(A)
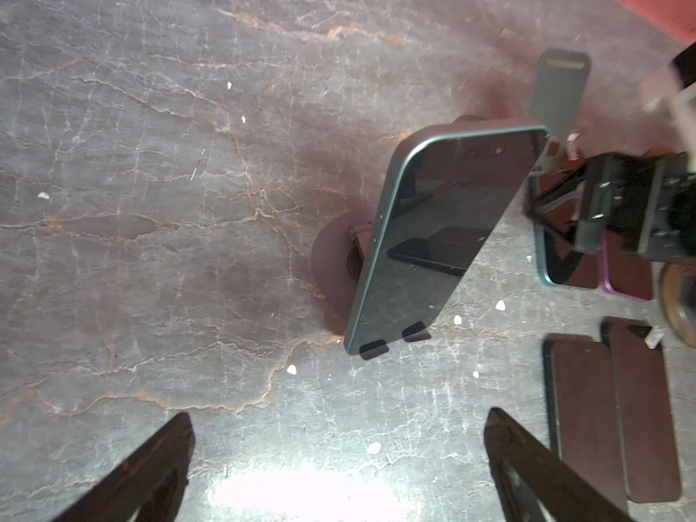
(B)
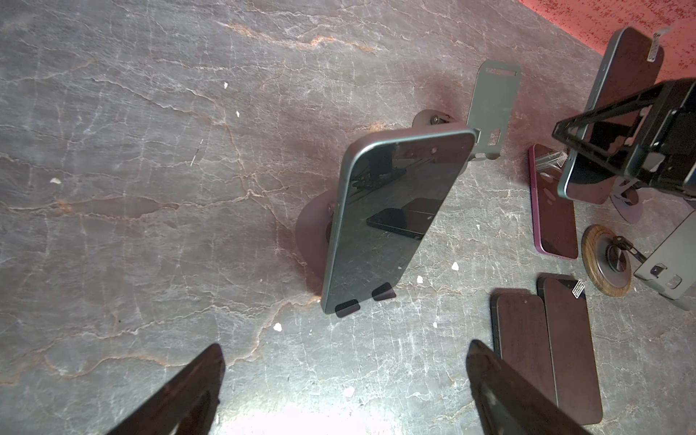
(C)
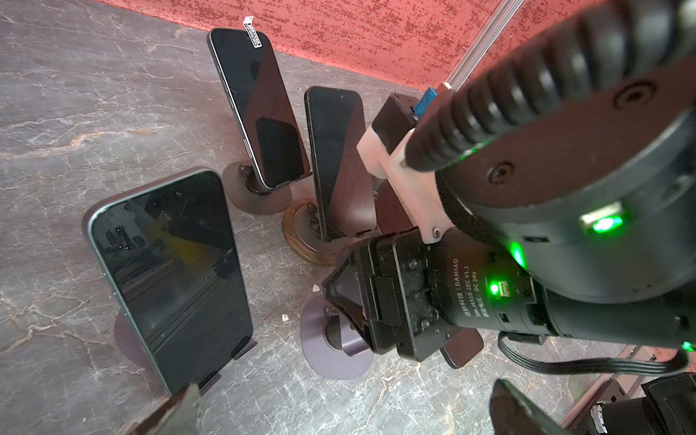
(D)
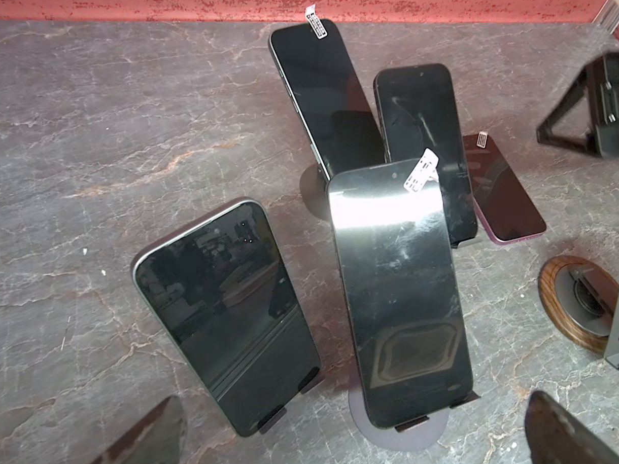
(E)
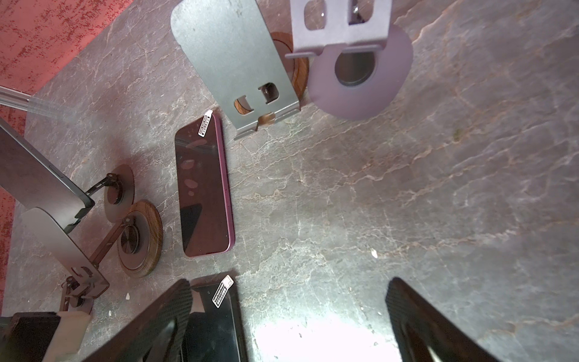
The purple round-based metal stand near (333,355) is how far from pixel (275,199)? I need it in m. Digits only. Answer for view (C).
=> 0.187
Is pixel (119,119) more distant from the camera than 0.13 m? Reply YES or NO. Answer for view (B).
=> YES
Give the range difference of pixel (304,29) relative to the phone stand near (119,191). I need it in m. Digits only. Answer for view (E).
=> -0.178
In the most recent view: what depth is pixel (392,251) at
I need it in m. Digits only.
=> 0.150
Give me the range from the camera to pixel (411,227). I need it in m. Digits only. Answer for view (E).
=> 0.147
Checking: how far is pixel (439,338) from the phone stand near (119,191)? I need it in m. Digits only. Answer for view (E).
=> 0.387
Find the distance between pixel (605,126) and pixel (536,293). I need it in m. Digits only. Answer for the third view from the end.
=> 0.083
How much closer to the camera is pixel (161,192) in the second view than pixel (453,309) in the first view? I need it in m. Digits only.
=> 0.059
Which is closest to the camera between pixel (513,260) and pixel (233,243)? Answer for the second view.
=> pixel (233,243)
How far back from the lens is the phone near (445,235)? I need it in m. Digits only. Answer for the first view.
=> 0.138
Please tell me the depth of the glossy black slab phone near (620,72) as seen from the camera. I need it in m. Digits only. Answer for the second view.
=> 0.229
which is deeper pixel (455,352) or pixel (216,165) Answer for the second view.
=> pixel (455,352)
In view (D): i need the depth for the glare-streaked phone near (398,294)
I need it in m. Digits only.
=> 0.204
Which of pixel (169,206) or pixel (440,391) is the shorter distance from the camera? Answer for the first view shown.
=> pixel (169,206)
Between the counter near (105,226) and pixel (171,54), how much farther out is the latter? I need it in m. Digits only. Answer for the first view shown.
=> 0.036
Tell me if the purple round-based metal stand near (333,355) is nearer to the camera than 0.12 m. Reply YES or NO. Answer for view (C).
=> NO
